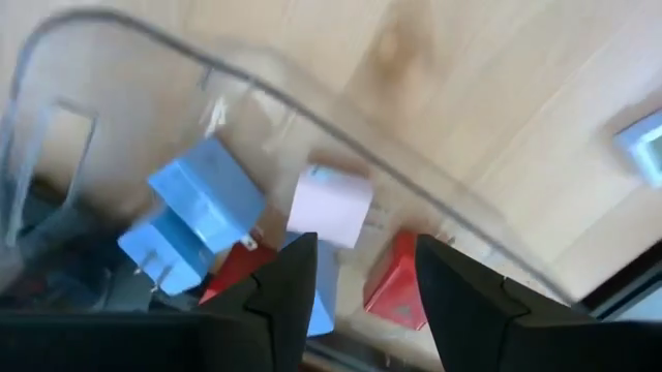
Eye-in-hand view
Q: If this photo were flipped top-to-bottom, which side of the blue block located at <203, 185> would the pink charger block located at <334, 192> be on: left or right?
(a) right
(b) left
A: a
Q: Which edge of the image, right or left, should be trimmed inward to remove the red block located at <391, 296> while keeping the blue block located at <203, 185>?
(a) left
(b) right
A: b
Q: If y coordinates were measured upward from the bottom edge of the photo, which of the red block located at <391, 296> or the pink charger block located at <334, 192> would have the smaller y?
(a) the pink charger block
(b) the red block
A: b
